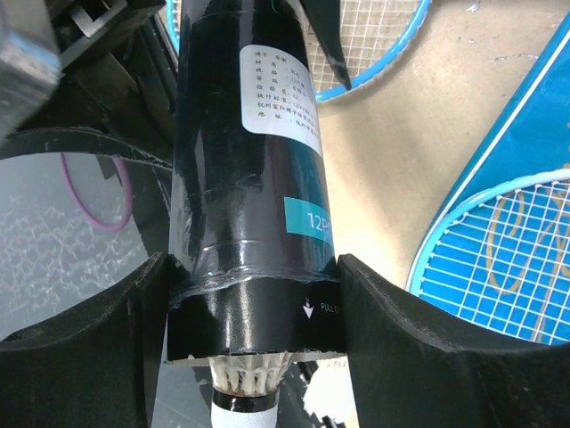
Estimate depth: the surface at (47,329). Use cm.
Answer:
7 centimetres
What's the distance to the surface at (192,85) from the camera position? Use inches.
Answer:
6 inches
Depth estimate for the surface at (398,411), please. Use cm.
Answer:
8 centimetres
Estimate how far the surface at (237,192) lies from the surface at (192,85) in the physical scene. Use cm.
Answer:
5 centimetres
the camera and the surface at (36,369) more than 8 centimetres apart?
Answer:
No
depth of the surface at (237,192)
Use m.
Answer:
0.13 metres
